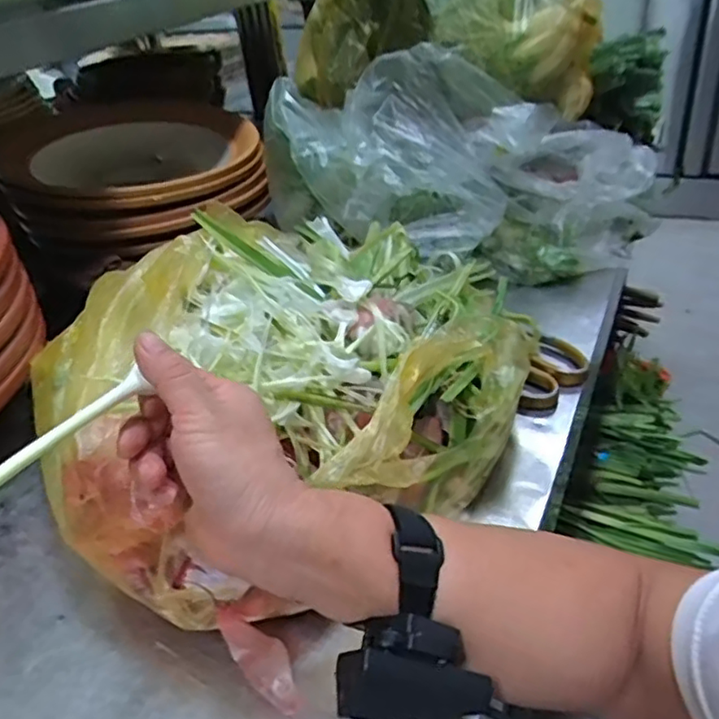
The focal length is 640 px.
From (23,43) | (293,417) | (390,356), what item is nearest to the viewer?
(293,417)

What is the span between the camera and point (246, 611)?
0.364m

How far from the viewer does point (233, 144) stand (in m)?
0.924

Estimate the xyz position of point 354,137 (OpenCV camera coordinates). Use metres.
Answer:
(-0.006, -0.238, 0.686)

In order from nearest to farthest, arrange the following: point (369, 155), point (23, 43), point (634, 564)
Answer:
point (634, 564)
point (369, 155)
point (23, 43)

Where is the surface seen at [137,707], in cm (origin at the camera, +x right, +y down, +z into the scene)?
(-12.8, 20.1, 37.0)

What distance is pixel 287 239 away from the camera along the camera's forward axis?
624 millimetres

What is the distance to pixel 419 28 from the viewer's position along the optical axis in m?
0.713

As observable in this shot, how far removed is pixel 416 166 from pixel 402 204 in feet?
0.290

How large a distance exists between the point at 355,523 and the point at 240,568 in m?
0.061

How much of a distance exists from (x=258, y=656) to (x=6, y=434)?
1.179 ft

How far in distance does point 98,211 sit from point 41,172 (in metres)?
0.236

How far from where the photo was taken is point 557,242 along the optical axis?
0.698 meters

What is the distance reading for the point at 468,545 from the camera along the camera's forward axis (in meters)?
0.340

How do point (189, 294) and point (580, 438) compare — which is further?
point (580, 438)

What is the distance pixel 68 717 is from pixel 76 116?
1007 millimetres

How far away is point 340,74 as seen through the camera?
755 millimetres

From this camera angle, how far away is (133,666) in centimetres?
39.1

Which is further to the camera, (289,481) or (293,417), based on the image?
(293,417)

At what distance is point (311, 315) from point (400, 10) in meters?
0.448

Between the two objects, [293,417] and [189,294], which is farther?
[189,294]

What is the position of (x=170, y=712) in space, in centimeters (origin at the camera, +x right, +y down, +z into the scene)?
(-10.8, 20.1, 36.5)

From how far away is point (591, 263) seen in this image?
69.6cm
